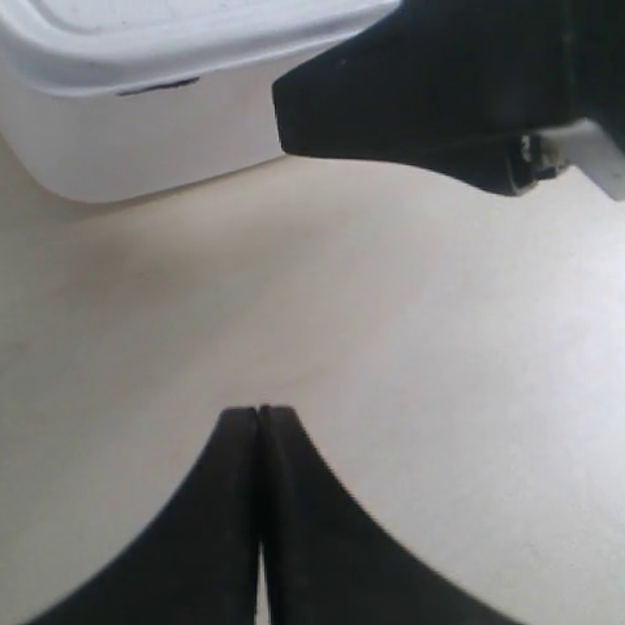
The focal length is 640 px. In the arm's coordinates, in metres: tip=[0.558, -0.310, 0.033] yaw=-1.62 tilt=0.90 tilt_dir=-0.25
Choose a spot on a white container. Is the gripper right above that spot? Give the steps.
White container: at (121, 98)
Going straight down, the gripper lands at: (206, 508)
Offset right in the image ≈ -0.034 m
Offset up in the image ≈ 0.086 m
Image right, in the arm's axes = (cos(yaw), sin(yaw)) = (cos(-1.62), sin(-1.62)) = (-0.049, -0.999)
Image up, in the arm's axes = (-sin(yaw), cos(yaw)) = (0.999, -0.049)
Move = offset right × image right + offset up × image up = -0.034 × (-0.049, -0.999) + 0.086 × (0.999, -0.049) = (0.088, 0.030) m
Target = tip + move = (0.558, -0.310) + (0.088, 0.030) = (0.646, -0.280) m
Length of the move = √(0.088² + 0.030²) = 0.093 m
Lined up (within 0.02 m)? 0.093 ≥ 0.02, so no
